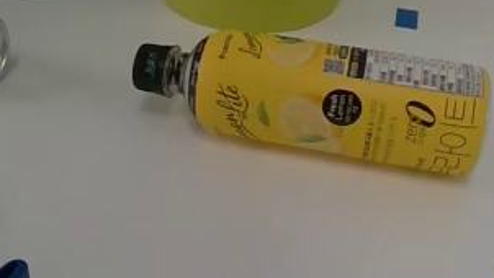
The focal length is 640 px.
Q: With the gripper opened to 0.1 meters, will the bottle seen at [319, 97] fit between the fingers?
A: yes
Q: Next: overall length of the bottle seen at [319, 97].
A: around 0.205 meters
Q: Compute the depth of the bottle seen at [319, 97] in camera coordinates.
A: around 0.353 meters
